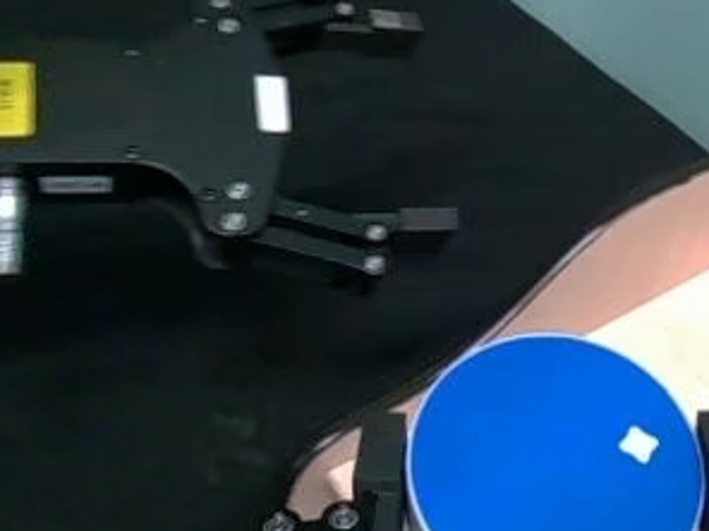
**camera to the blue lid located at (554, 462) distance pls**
151mm

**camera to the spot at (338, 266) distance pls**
283mm

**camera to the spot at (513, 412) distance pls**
156mm

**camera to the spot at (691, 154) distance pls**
532mm

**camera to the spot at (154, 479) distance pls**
358mm

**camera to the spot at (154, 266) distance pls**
432mm

